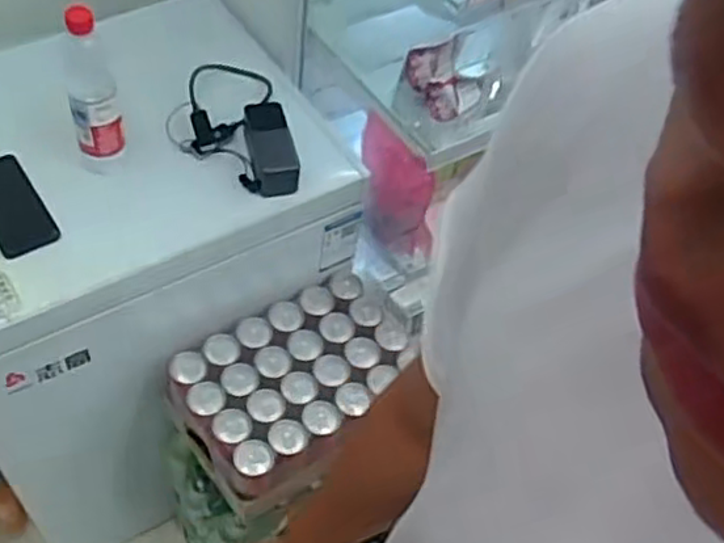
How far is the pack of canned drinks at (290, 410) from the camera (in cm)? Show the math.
Endpoints: (201, 463), (409, 322)
Actual size ≈ 38.3 cm
Apparent size = √((409 − 201)² + (463 − 322)²) = 251 px
Focal length ≈ 800 px
Depth = focal length × actual size / apparent size = 800 × 38.3 / 251 = 122.1 cm
